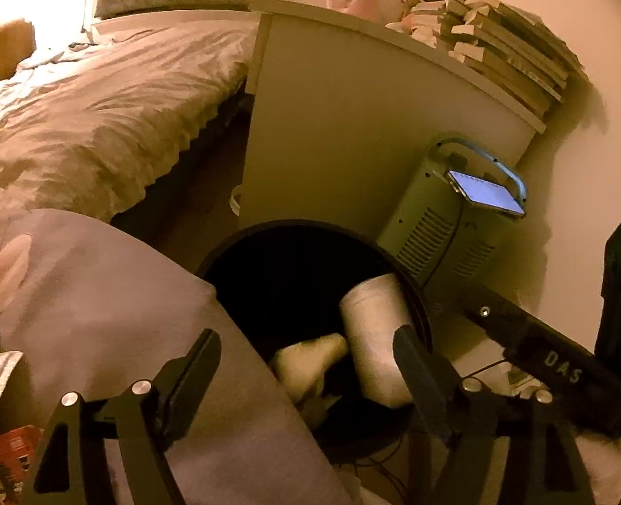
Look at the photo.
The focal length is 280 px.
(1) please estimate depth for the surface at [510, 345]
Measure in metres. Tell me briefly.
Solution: From the viewpoint of this photo, the surface at [510, 345] is 0.087 metres away.
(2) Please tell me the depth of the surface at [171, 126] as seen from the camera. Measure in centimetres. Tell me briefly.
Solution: Measured from the camera, the surface at [171, 126] is 58.0 centimetres away.
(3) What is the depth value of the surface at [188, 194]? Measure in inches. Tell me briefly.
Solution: Seen from the camera, the surface at [188, 194] lies at a depth of 37.8 inches.
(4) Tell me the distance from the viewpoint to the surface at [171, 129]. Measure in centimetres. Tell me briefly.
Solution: The range from the camera to the surface at [171, 129] is 58.4 centimetres.
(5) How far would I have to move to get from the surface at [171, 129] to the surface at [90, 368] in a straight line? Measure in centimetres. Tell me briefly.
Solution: The 3D distance between the surface at [171, 129] and the surface at [90, 368] comes to 64.8 centimetres.
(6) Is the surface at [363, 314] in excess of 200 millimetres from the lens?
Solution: Yes
